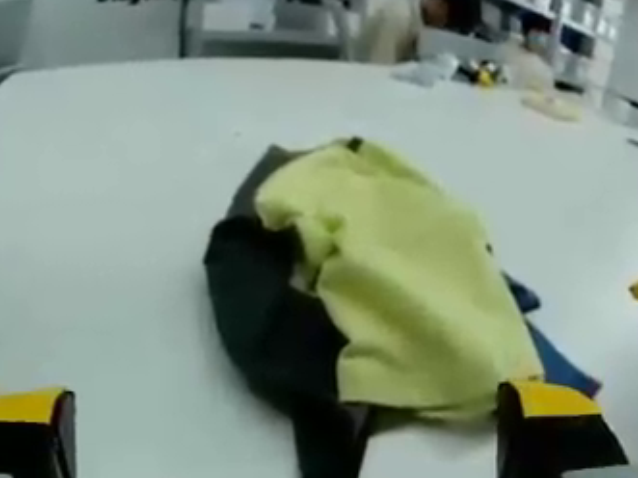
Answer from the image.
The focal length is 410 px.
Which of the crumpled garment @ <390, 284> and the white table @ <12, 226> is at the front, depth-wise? crumpled garment
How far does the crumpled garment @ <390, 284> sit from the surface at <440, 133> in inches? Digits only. 19.8
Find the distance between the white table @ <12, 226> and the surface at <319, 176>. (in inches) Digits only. 11.9
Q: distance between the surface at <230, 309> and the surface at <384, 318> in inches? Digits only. 3.5
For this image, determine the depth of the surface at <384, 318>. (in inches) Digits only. 9.1
